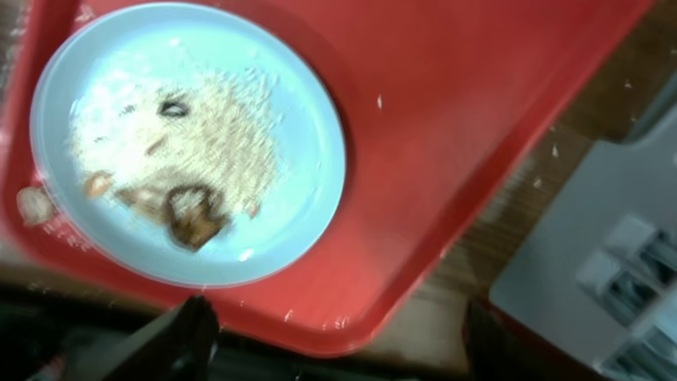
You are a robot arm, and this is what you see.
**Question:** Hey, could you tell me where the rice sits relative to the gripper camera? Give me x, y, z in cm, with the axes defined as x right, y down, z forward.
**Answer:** (-8.6, -2.9, 22.5)

